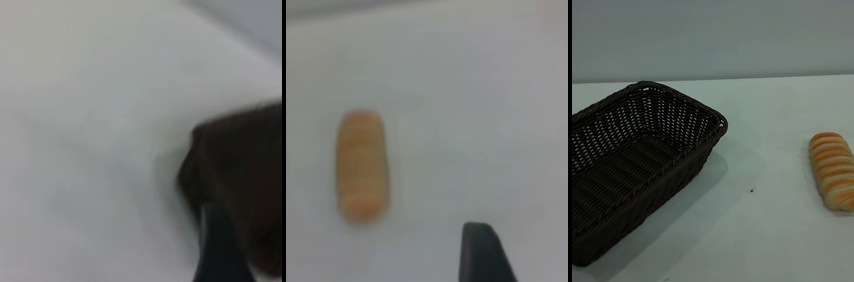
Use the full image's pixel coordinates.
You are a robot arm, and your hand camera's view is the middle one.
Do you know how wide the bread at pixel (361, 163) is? Roughly 63 millimetres
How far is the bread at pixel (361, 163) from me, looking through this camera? Roughly 501 millimetres
